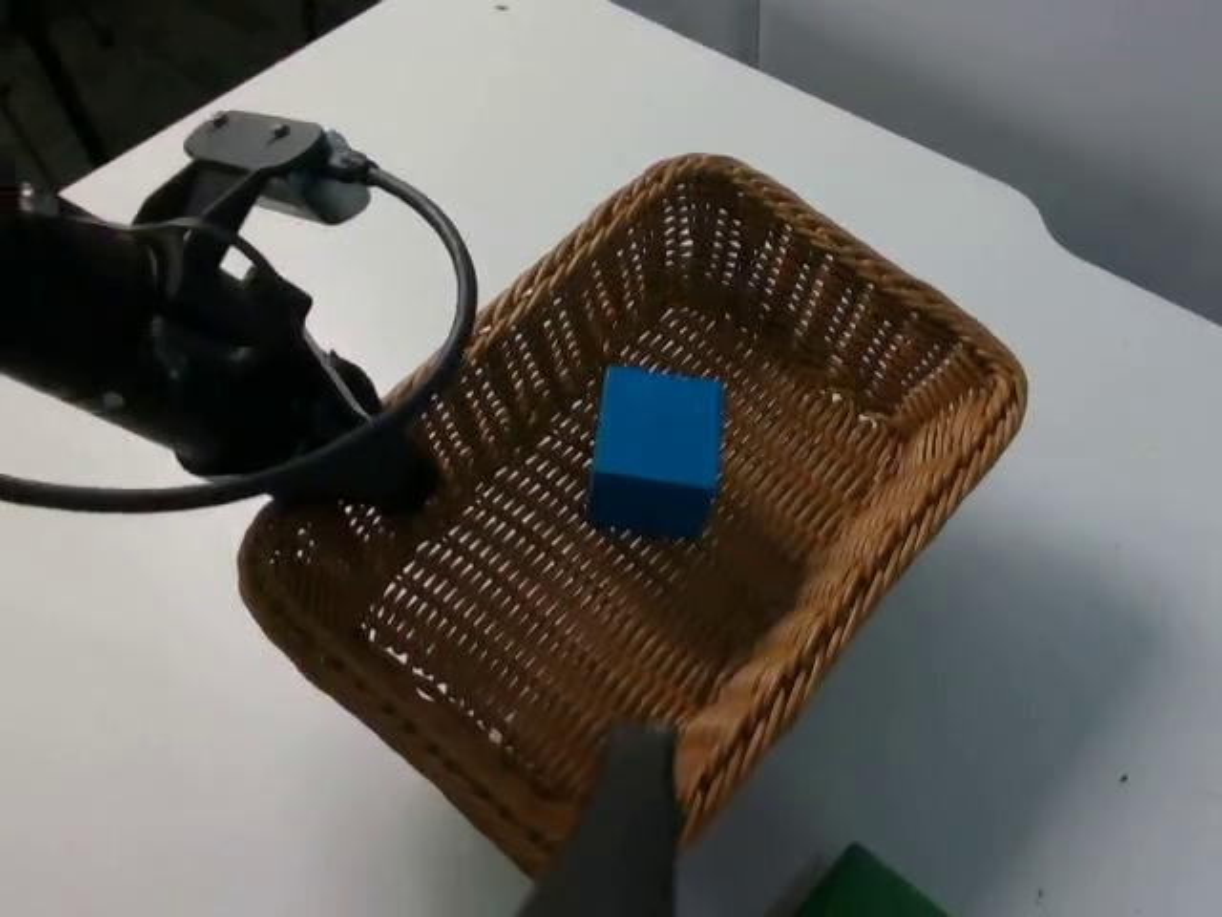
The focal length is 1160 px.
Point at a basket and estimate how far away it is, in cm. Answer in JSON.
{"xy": [493, 631], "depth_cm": 49.4}
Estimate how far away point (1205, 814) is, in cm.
47.5
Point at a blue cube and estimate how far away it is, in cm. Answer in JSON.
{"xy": [659, 421], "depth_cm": 48.9}
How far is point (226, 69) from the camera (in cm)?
222.1
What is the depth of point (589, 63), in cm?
83.4
